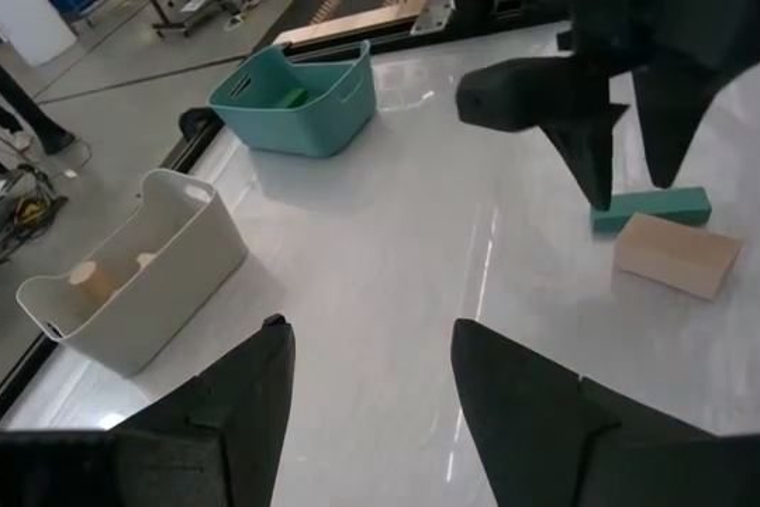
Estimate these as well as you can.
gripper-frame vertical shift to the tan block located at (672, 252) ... 3.9 cm down
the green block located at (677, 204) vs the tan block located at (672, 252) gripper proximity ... the tan block
